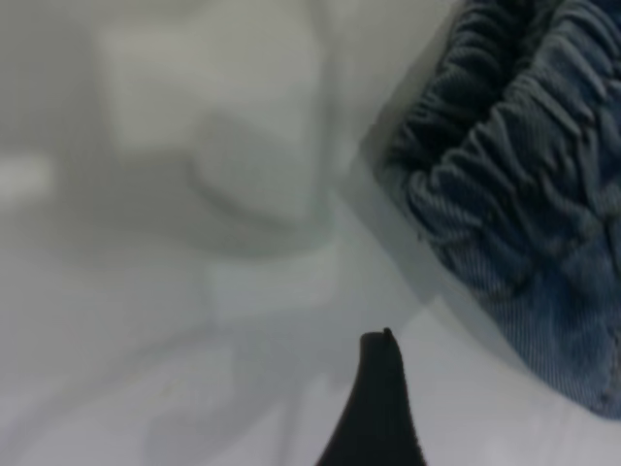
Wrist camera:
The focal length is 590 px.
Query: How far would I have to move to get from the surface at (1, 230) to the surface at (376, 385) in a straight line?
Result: 0.099 m.
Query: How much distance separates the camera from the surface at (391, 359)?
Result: 0.111 m.
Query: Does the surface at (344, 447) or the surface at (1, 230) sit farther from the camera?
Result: The surface at (1, 230).
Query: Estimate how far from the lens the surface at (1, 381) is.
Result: 0.147 m.
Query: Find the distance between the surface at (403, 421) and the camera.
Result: 0.093 m.
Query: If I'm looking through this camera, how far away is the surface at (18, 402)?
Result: 0.149 m.
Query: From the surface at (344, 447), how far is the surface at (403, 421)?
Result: 0.012 m.
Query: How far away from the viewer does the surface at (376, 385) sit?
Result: 0.102 m.
